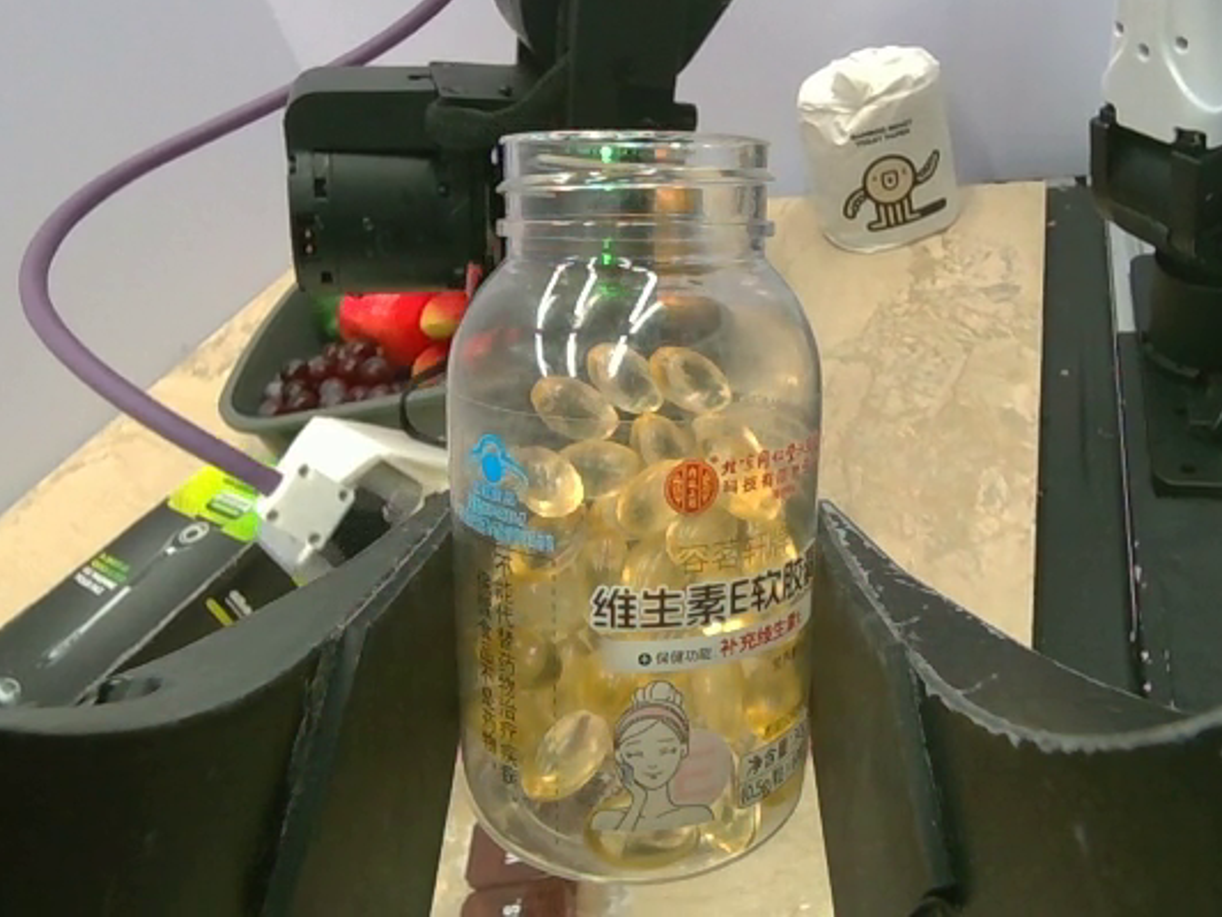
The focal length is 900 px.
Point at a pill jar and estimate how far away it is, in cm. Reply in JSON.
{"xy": [632, 387], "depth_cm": 10.6}
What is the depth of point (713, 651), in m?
0.11
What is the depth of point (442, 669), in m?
0.12
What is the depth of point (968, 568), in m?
0.41
